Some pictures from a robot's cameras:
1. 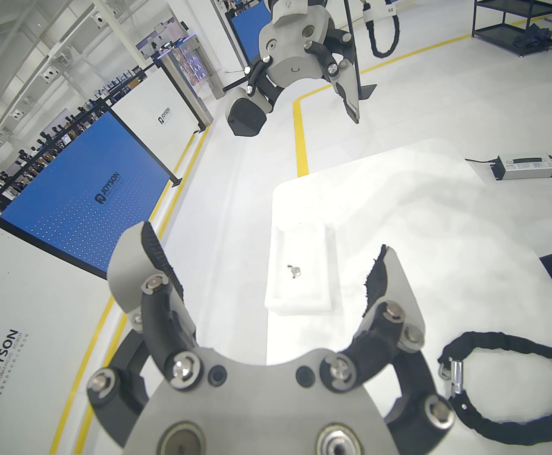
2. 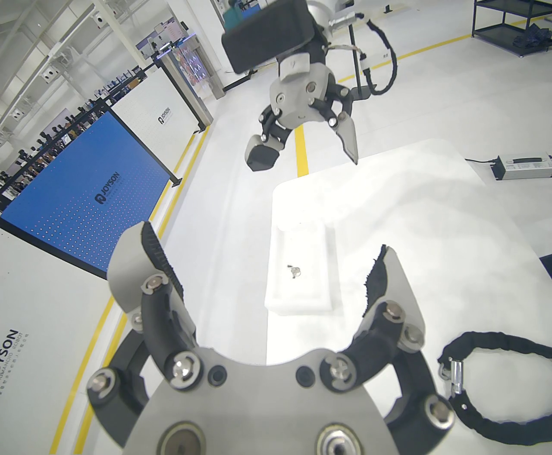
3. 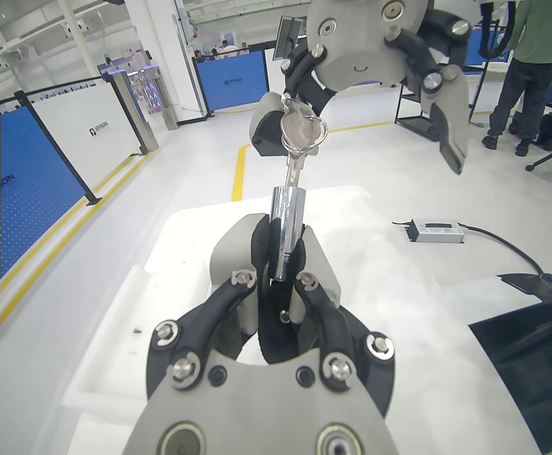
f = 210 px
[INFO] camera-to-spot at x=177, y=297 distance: 0.39 m
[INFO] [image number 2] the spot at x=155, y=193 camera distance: 2.45 m
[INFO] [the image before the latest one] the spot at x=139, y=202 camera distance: 2.22 m
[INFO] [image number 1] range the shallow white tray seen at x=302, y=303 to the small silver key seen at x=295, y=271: 0.11 m
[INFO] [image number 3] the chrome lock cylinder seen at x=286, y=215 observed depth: 0.11 m
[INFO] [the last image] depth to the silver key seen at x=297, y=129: 0.13 m
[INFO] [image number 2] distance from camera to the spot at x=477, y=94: 1.48 m
